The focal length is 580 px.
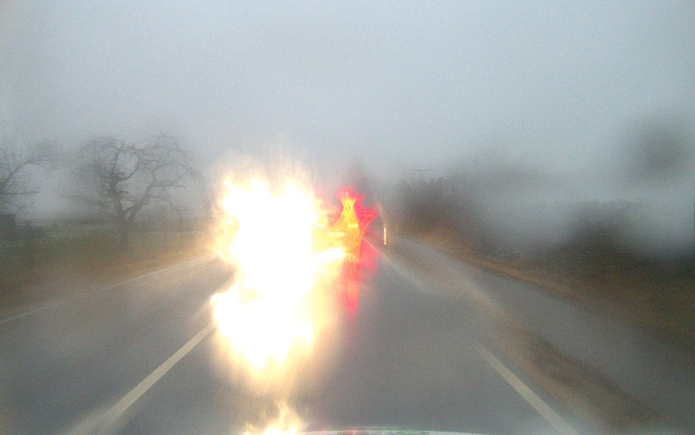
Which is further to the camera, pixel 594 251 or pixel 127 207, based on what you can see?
pixel 127 207

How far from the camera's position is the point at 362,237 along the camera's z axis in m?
18.9

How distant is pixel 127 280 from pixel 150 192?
2910cm

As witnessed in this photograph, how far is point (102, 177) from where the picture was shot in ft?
133

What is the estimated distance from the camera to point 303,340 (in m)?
7.21

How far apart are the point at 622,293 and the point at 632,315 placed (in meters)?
2.84

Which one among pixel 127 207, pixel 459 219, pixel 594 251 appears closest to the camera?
pixel 594 251

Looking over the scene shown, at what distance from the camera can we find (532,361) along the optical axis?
6.58 meters

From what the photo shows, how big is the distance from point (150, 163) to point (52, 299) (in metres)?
29.8

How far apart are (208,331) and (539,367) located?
13.4 feet

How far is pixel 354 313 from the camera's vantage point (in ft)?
61.7

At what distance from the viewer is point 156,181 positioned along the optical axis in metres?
42.0

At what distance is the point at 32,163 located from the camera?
3993cm

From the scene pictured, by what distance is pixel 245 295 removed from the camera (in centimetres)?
1074

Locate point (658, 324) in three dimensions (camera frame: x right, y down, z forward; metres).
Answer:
(4.89, 1.69, 9.37)

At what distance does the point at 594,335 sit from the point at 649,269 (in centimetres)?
537

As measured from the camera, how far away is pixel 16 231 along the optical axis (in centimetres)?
1624

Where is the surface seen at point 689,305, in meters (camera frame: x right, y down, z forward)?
(6.32, 1.63, 10.98)

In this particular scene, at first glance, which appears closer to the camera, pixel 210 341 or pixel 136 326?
pixel 210 341

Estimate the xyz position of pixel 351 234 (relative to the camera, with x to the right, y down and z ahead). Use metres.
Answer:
(-0.04, 0.62, 18.85)

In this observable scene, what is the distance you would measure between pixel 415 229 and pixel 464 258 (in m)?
24.2

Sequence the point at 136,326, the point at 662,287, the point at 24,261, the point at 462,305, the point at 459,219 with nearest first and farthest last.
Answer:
the point at 136,326, the point at 462,305, the point at 662,287, the point at 24,261, the point at 459,219

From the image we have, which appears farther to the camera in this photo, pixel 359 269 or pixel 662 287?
pixel 359 269
